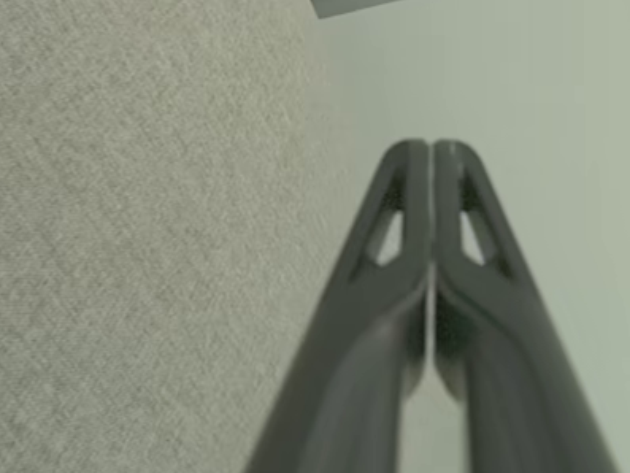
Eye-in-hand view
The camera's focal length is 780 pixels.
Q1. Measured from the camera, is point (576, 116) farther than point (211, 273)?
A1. yes

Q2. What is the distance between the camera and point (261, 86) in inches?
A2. 12.4

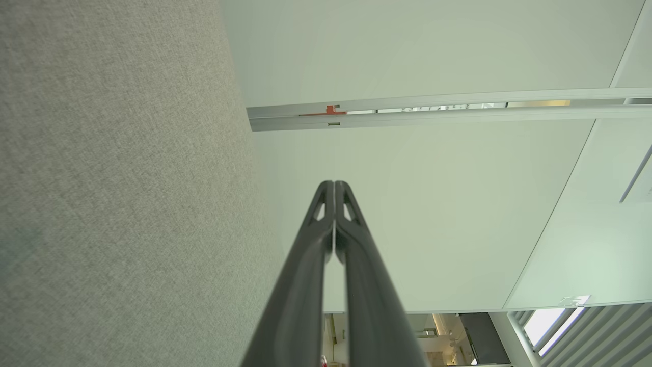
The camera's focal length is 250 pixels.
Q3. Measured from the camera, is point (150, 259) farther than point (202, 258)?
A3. no

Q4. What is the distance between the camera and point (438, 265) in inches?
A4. 38.2

